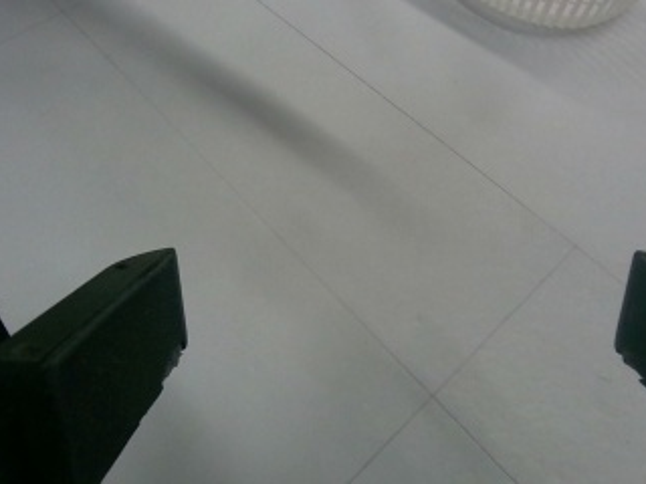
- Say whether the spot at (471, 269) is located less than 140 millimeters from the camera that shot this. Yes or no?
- No
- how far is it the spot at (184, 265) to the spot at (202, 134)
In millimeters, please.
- 72 millimeters
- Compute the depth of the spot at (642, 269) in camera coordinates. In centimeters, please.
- 7.6 centimeters
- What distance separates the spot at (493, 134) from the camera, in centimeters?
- 21.5 centimeters
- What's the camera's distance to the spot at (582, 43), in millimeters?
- 237 millimeters
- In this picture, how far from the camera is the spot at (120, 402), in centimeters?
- 7.2 centimeters
